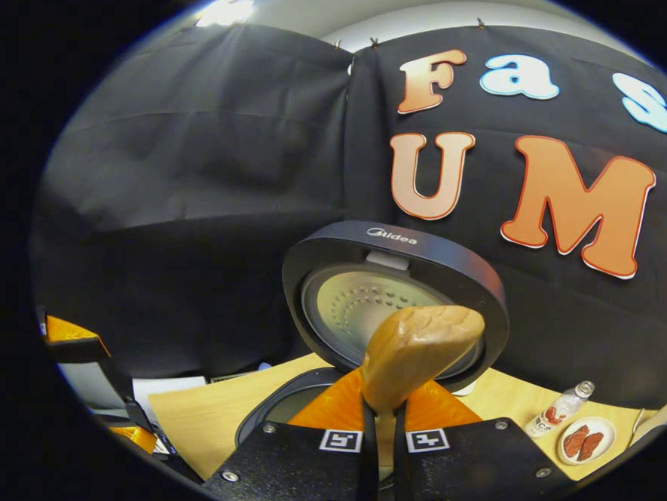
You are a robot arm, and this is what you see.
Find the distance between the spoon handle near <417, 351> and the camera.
About 2.7in
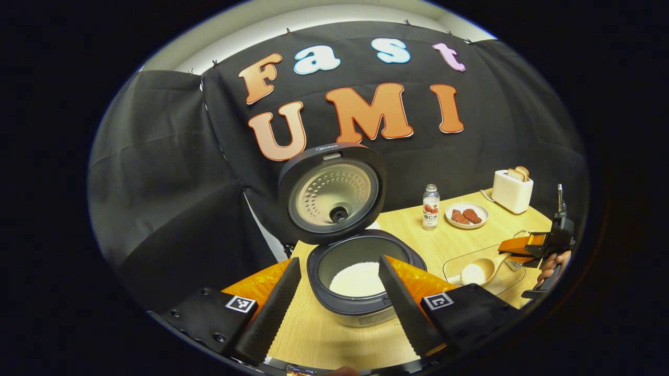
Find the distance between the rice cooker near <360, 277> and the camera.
About 15.2in
